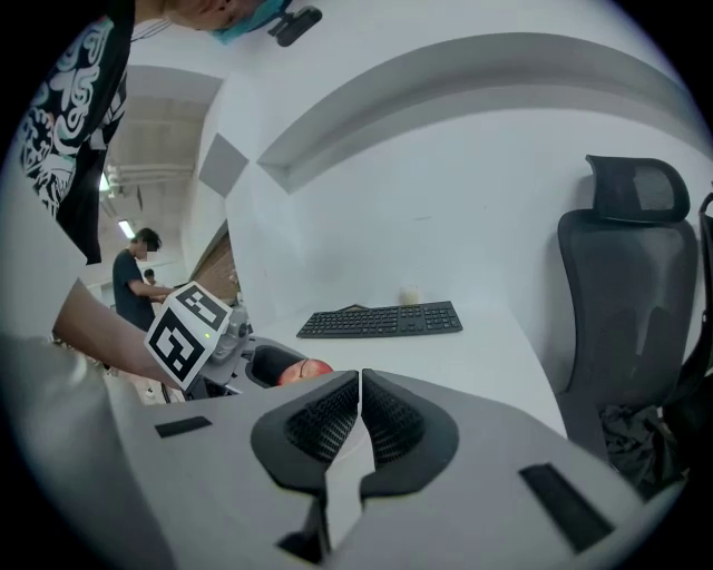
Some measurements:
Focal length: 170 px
What depth does the camera see pixel (433, 227) at? (Unit: cm) Roughly is fine. Write numbers in words.
Answer: Forty-seven centimetres.
What's the distance to pixel (469, 170) from the camera position? (Unit: cm) Roughly is fine. Write numbers in words.
Answer: Thirty-seven centimetres.
Determine whether pixel (413, 251) is positioned farther from the camera than pixel (492, 243). True or false?
Answer: True.
how far between pixel (469, 170) and pixel (368, 145)
(Unit: cm) Roughly is fine. Write numbers in words.
Answer: Thirty-five centimetres.
What's the distance from my viewpoint to pixel (368, 145)? (Unit: cm) Roughly is fine. Write numbers in words.
Answer: Forty-nine centimetres.
How far from the camera would you say pixel (490, 281) is? (Unit: cm) Roughly is fine. Write numbers in words.
Answer: Forty-one centimetres.
How far away does pixel (384, 262) sit from the point where this was shot? (Unit: cm) Roughly is fine. Write numbers in words.
Answer: Fifty-eight centimetres.
